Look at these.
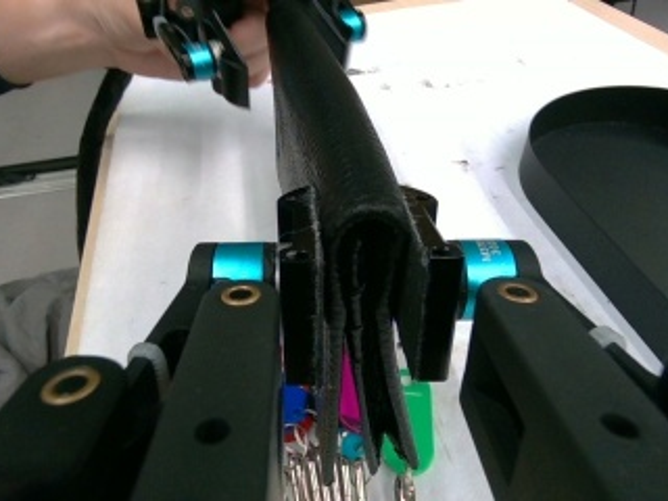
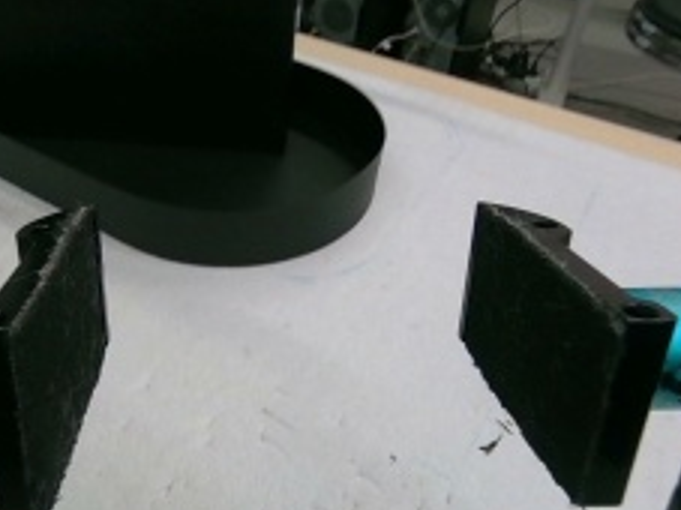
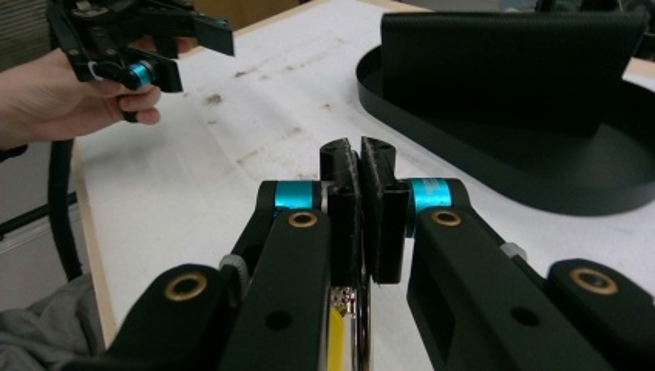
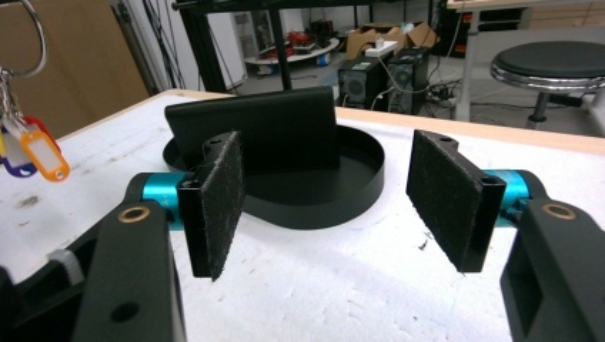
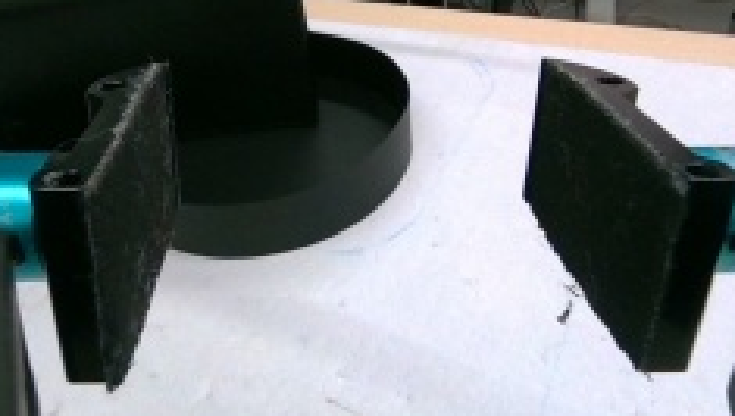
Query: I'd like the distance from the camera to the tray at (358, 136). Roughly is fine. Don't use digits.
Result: Thirty-five centimetres
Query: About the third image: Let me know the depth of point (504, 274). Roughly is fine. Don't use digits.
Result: Six centimetres
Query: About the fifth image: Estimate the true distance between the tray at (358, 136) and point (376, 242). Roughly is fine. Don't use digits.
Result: Eight centimetres
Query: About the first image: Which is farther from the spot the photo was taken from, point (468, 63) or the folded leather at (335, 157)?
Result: Point (468, 63)
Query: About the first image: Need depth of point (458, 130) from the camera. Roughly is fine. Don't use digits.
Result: Thirty-six centimetres
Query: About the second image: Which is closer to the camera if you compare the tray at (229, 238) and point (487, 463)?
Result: Point (487, 463)
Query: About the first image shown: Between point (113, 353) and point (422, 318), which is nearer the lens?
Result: Point (422, 318)
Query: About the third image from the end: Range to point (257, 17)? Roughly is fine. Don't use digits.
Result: One hundred eighty-six centimetres
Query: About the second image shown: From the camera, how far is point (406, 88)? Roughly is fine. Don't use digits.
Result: Forty-four centimetres
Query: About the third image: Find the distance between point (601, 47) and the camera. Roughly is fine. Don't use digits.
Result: Twenty-four centimetres
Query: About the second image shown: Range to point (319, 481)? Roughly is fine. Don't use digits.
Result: Twenty-one centimetres
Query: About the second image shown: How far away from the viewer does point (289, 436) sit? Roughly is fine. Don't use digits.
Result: Twenty-two centimetres
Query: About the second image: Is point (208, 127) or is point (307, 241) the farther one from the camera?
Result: Point (208, 127)
